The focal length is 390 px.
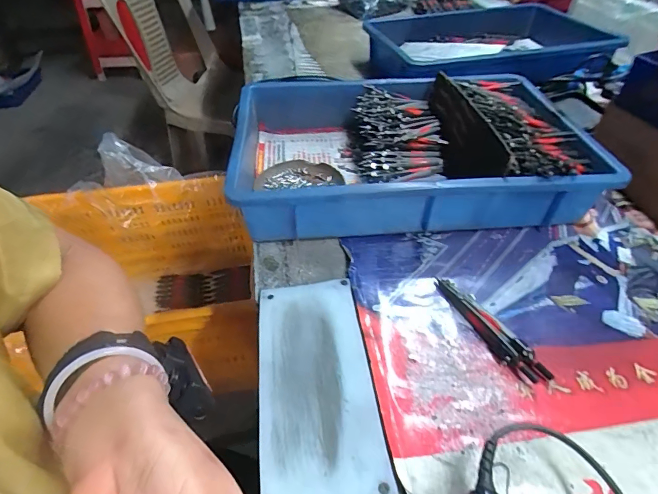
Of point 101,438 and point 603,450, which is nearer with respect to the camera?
point 101,438

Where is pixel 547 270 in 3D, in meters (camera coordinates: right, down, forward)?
(0.243, 0.026, 0.434)

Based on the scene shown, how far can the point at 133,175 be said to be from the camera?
2.532ft

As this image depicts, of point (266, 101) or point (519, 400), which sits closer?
point (519, 400)

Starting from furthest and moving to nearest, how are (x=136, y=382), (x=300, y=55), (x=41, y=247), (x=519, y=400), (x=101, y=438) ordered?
1. (x=300, y=55)
2. (x=519, y=400)
3. (x=41, y=247)
4. (x=136, y=382)
5. (x=101, y=438)

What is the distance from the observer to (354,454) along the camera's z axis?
288 millimetres

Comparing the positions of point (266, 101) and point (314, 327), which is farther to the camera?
point (266, 101)

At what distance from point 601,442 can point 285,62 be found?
35.09 inches

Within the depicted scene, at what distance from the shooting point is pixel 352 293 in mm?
398

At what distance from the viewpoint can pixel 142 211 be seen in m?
0.806

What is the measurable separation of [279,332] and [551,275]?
30.2 centimetres

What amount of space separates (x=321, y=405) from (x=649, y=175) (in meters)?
0.511

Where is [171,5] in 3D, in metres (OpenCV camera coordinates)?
(-0.576, -0.887, 1.436)

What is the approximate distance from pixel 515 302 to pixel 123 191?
73.4 centimetres

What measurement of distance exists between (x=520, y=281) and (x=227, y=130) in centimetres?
102.3

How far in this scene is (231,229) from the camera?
87.3cm

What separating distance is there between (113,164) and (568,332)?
0.800 meters

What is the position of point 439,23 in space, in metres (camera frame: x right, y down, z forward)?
(0.268, -0.542, 0.950)

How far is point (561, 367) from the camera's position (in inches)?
13.61

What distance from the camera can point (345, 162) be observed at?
1.896ft

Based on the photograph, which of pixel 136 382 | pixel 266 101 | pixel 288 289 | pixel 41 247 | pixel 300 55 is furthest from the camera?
pixel 300 55

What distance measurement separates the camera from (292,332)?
0.363 meters

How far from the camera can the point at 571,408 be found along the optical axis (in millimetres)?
323
